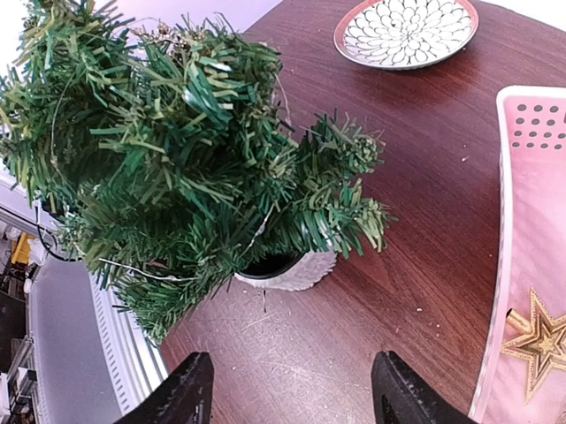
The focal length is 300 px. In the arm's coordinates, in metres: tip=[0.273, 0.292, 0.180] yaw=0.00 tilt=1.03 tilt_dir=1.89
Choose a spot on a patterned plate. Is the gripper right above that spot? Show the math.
Patterned plate: pixel (386, 34)
Going straight down, the gripper lands at: (385, 365)
Gap right in the picture ~ 0.090 m
Gap up in the picture ~ 0.409 m
Picture right, in the arm's axes = (cos(yaw), sin(yaw)) = (cos(0.00), sin(0.00)) = (1.000, 0.000)
Picture up, in the arm's axes = (-sin(yaw), cos(yaw)) = (0.000, 1.000)
Move = gap right * picture right + gap up * picture up = 0.090 * (1.000, 0.000) + 0.409 * (0.000, 1.000) = (0.090, 0.409) m
Goal = tip + move = (0.273, 0.292) + (0.090, 0.409) = (0.363, 0.701) m
Distance to move = sqrt(0.090**2 + 0.409**2) = 0.419 m
Lined up (within 0.02 m)? 0.419 >= 0.02, so no
